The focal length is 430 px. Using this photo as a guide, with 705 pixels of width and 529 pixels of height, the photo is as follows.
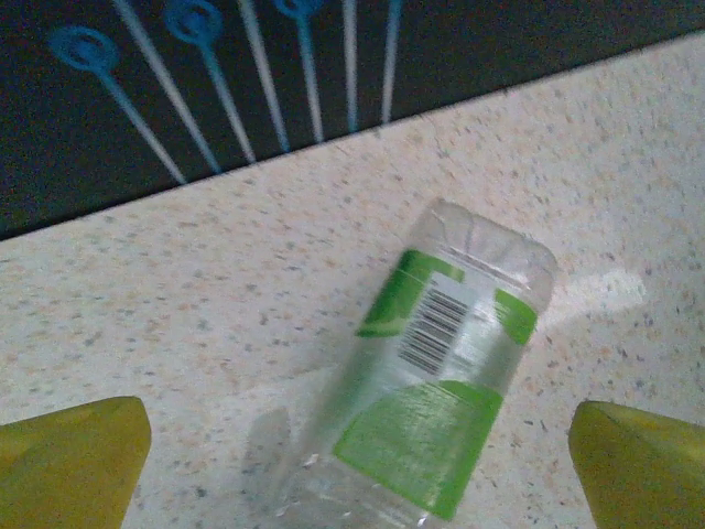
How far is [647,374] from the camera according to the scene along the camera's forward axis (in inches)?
7.44

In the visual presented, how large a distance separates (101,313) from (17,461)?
149 mm

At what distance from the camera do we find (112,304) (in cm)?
20.0

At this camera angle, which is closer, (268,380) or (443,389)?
(443,389)

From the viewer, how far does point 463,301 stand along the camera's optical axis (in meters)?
0.140

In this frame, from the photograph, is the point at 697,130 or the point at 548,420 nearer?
the point at 548,420

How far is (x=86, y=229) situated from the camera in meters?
0.211

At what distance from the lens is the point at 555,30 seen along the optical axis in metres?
0.208

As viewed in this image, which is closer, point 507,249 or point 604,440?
point 604,440

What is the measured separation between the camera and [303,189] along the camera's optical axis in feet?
0.715

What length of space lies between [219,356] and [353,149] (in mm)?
122

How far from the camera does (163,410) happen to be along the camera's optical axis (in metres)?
0.185

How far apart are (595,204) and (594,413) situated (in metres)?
0.162

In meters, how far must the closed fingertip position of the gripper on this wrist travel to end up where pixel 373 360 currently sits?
0.044

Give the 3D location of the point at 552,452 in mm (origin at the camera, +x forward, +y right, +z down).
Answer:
(179, 84, 79)

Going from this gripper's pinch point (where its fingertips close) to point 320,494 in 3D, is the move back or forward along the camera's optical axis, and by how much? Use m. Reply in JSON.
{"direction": "forward", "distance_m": 0.032}

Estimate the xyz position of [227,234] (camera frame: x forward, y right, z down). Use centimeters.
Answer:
(21.0, -6.1, -1.5)

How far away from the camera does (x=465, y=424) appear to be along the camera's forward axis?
13.0 centimetres

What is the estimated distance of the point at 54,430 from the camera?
7.4 cm

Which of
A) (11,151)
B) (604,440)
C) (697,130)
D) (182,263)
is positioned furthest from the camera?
(697,130)

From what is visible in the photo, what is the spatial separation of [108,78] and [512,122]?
19.1 centimetres

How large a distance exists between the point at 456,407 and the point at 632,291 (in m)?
0.127

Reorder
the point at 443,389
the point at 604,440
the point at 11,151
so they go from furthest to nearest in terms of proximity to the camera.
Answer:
1. the point at 11,151
2. the point at 443,389
3. the point at 604,440

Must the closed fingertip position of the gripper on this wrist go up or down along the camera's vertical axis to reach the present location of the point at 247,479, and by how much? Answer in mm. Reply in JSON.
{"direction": "down", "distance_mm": 55}

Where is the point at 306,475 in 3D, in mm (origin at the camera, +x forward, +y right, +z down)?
(128, -14, 63)

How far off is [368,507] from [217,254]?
5.22 inches

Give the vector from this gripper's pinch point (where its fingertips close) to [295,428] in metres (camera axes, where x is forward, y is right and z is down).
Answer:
(0.090, -0.025, 0.036)
